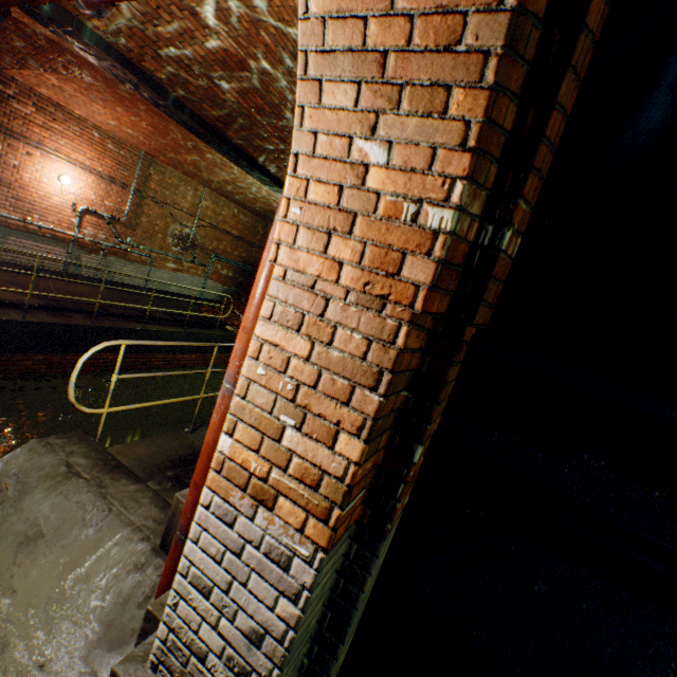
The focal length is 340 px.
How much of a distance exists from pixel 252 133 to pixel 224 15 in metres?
2.33

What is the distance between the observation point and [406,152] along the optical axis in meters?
1.13

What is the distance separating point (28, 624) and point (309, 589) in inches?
78.2

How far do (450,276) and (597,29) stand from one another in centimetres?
98

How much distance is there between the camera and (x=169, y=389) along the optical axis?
1034 centimetres

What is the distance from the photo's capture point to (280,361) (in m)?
1.44

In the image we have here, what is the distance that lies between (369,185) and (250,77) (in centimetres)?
445

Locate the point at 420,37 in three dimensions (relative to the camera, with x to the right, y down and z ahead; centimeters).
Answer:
(24, -89, 100)

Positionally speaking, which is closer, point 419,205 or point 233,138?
point 419,205

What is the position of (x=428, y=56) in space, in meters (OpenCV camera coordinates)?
(0.27, -0.84, 1.01)

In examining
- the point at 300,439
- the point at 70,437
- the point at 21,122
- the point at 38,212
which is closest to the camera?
the point at 300,439

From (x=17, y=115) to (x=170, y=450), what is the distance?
27.1 feet

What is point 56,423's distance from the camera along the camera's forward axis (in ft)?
25.7

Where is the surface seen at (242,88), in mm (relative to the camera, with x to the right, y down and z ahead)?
(-1315, -3435, 4648)

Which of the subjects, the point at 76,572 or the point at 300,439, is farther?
the point at 76,572

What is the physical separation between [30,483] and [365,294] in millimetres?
3323

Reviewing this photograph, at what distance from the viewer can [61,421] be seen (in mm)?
7918

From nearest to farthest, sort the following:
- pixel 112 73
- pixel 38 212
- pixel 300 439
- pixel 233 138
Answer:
pixel 300 439
pixel 112 73
pixel 233 138
pixel 38 212

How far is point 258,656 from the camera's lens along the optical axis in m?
1.43

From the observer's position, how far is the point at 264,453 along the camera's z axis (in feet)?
4.77

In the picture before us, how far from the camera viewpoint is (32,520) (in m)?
2.54

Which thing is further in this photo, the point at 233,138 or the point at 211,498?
the point at 233,138

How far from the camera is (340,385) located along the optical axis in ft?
4.33
